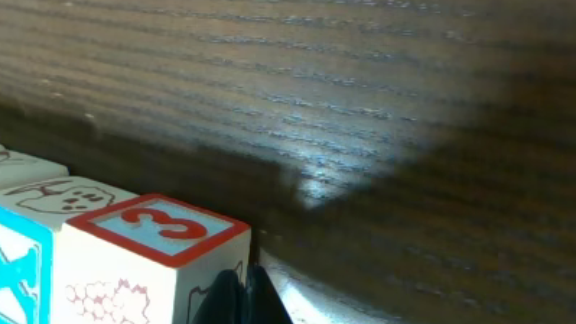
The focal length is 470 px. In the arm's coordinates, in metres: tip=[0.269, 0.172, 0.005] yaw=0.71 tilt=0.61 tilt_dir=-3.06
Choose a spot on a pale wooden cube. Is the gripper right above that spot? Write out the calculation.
Pale wooden cube: pixel (143, 252)
Going straight down, the gripper lands at: (227, 307)
Gap right in the image ≈ -0.010 m
Gap up in the image ≈ 0.014 m
Image right, in the arm's axes = (cos(yaw), sin(yaw)) = (cos(0.71), sin(0.71)) = (0.758, 0.652)
Image up, in the arm's axes = (-sin(yaw), cos(yaw)) = (-0.652, 0.758)
Move = gap right × image right + gap up × image up = -0.010 × (0.758, 0.652) + 0.014 × (-0.652, 0.758) = (-0.017, 0.004) m
Target = tip + move = (0.269, 0.172) + (-0.017, 0.004) = (0.252, 0.176) m
Distance to move = √((-0.017)² + 0.004²) = 0.017 m
Lined up (within 0.02 m)? 0.017 < 0.02, so yes
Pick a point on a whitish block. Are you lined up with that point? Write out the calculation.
Whitish block: pixel (19, 216)
Going straight down, the gripper lands at: (227, 307)
Gap right in the image ≈ -0.042 m
Gap up in the image ≈ 0.017 m
Image right, in the arm's axes = (cos(yaw), sin(yaw)) = (cos(0.71), sin(0.71)) = (0.758, 0.652)
Image up, in the arm's axes = (-sin(yaw), cos(yaw)) = (-0.652, 0.758)
Move = gap right × image right + gap up × image up = -0.042 × (0.758, 0.652) + 0.017 × (-0.652, 0.758) = (-0.043, -0.014) m
Target = tip + move = (0.269, 0.172) + (-0.043, -0.014) = (0.226, 0.158) m
Distance to move = √((-0.043)² + (-0.014)²) = 0.045 m
Lined up (within 0.02 m)? 0.045 ≥ 0.02, so no
